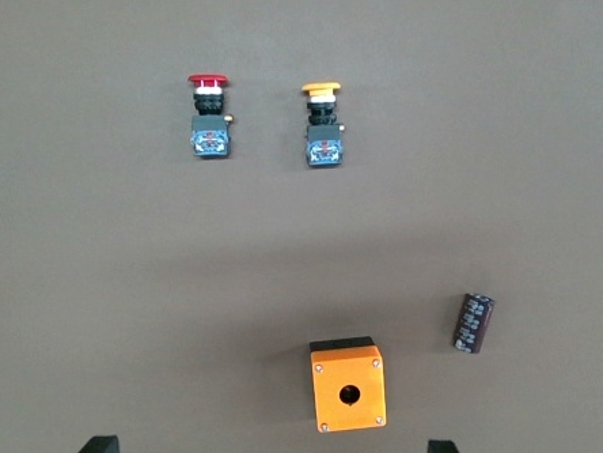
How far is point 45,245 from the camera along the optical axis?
563 millimetres

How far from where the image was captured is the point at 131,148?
1.812 ft

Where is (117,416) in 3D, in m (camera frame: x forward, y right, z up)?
(0.591, -0.211, -0.218)

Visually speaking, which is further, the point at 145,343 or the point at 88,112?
the point at 145,343

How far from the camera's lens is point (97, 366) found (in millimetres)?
583

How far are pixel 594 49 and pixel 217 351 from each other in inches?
20.34

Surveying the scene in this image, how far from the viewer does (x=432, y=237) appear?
0.575 m

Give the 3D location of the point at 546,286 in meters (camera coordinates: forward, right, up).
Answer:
(0.586, 0.279, -0.068)

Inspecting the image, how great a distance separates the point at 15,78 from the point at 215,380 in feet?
1.235

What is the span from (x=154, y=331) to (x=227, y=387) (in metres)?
0.104

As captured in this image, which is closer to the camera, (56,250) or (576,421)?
(56,250)

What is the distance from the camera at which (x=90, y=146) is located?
0.551 m

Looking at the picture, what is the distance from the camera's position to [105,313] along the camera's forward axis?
0.575 meters

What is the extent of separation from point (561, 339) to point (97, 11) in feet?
2.008

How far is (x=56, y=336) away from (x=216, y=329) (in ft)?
0.579

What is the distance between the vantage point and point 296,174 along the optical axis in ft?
1.841

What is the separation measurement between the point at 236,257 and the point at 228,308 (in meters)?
0.058

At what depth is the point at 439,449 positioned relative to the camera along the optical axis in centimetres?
13.5

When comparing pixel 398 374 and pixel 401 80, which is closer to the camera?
pixel 401 80

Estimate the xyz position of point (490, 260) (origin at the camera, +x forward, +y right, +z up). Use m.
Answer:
(0.580, 0.212, -0.038)

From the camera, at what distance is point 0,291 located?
1.865 feet
